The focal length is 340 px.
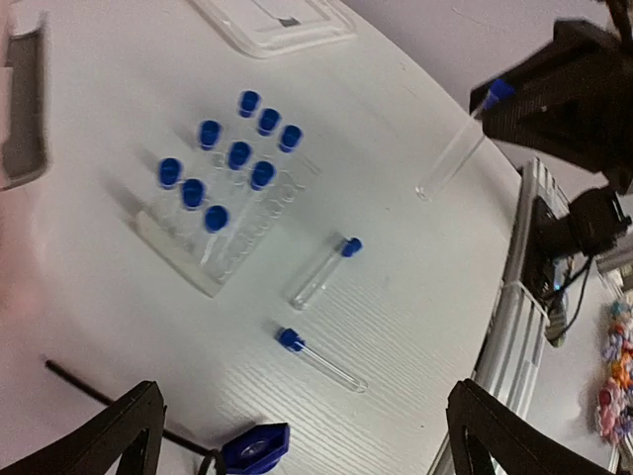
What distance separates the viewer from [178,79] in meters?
0.297

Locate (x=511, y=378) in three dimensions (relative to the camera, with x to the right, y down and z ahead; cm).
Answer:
(24.0, 17.2, 32.0)

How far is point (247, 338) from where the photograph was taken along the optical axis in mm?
239

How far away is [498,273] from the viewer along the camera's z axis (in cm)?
38.9

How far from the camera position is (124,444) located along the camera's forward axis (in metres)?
0.068

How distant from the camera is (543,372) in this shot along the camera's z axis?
354mm

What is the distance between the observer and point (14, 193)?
19.6cm

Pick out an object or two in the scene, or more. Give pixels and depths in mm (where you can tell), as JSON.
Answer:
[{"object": "clear tube rack", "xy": [223, 203]}, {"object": "white lid", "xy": [272, 25], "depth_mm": 383}]

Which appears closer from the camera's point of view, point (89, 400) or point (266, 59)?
point (89, 400)

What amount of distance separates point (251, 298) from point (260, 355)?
44 mm

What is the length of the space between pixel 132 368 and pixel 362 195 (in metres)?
0.259

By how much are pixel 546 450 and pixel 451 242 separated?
1.111 ft

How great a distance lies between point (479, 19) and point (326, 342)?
52.9 centimetres

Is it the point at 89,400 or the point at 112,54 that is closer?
the point at 89,400

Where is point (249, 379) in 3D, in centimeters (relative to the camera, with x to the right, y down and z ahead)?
(-4.2, 10.7, 22.7)

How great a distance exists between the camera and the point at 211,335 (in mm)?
228

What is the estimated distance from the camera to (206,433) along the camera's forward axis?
19.9 centimetres

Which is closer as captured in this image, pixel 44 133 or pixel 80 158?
pixel 44 133
